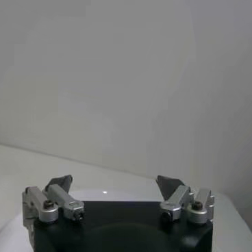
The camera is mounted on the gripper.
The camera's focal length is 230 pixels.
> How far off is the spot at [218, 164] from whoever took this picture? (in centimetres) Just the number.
56.4
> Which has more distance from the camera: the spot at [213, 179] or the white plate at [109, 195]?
spot at [213, 179]
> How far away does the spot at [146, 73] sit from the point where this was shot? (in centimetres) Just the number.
53.4
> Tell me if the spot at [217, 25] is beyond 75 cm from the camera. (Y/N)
N
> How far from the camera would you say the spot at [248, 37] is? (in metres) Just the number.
0.492
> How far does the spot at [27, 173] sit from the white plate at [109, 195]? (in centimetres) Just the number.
19.9
